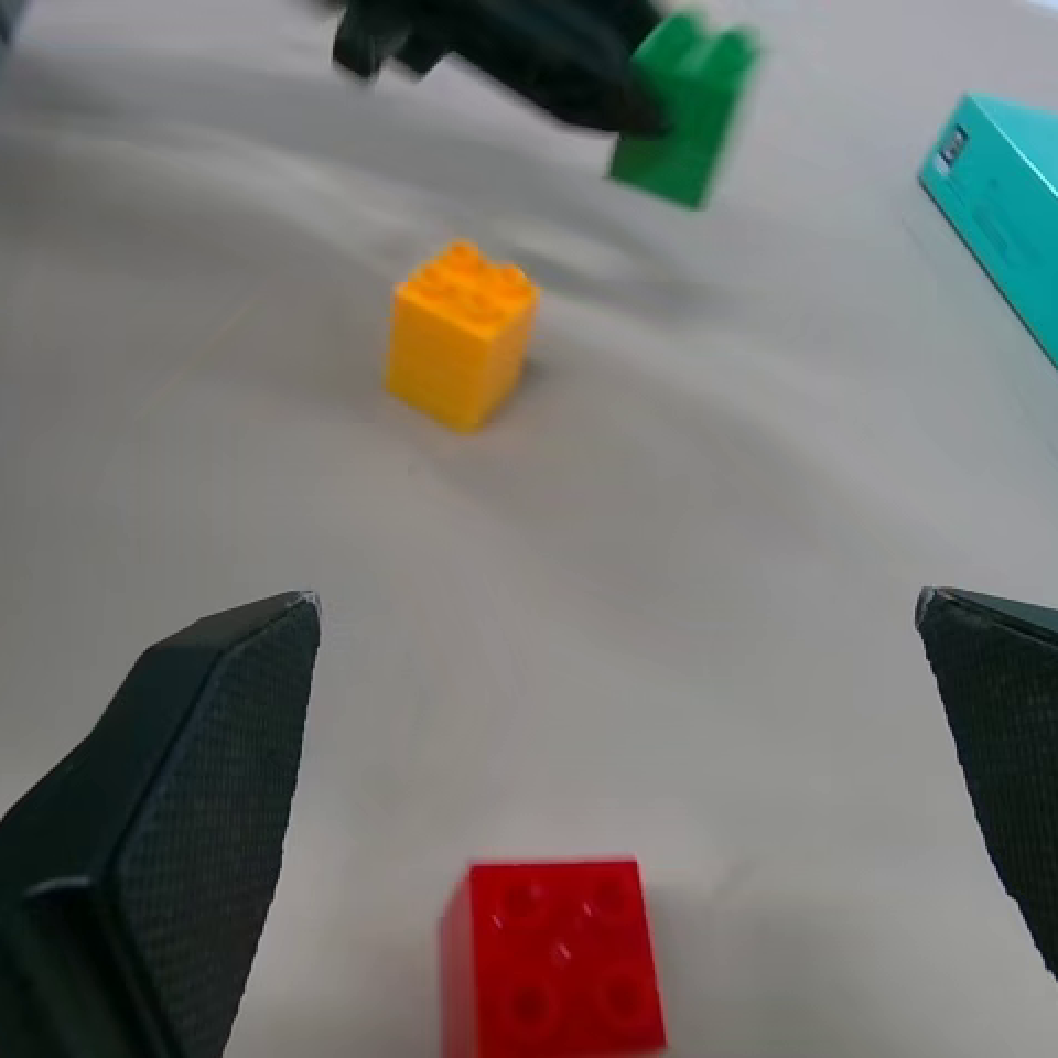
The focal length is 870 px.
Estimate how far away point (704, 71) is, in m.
0.252
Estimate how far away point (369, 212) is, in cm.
29.8
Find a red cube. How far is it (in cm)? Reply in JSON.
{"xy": [549, 959], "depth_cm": 13.4}
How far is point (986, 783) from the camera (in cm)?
8.7
